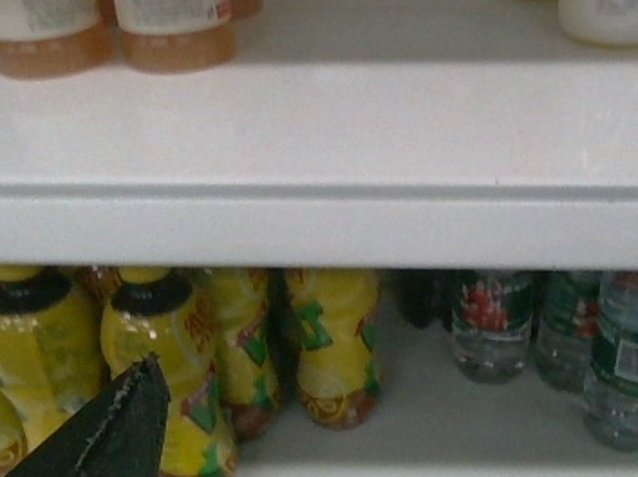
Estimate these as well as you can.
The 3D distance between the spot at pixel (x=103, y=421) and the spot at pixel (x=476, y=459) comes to 50.0 cm.
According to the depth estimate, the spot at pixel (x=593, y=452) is 53.7 cm from the camera.
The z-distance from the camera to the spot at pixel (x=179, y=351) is 43.6 cm.
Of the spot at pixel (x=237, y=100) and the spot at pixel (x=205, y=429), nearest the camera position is the spot at pixel (x=237, y=100).
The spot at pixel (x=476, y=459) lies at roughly 54.2 cm from the camera.
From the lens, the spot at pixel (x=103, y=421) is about 8.6 cm away.
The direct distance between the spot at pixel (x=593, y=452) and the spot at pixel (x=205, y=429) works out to 28.9 cm.
